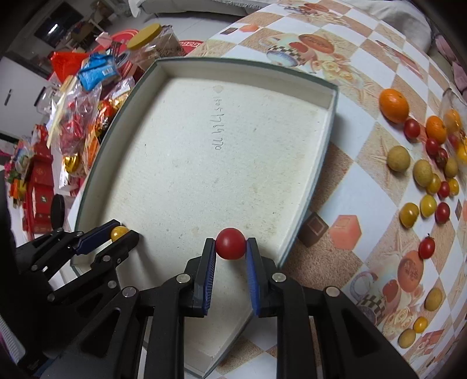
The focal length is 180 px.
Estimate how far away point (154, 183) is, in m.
0.170
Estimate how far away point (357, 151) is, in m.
0.131
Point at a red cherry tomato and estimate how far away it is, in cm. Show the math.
Pixel: (231, 244)
Opposite edges: (230, 227), (230, 259)
Size in pixels = 259 - 227 = 32 px
Physical size: about 2.2 cm
Depth = focal length * physical size / size in pixels = 180 * 2.2 / 32 = 12.4 cm
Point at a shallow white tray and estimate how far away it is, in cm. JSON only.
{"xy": [211, 145], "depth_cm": 16.0}
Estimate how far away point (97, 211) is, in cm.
17.4
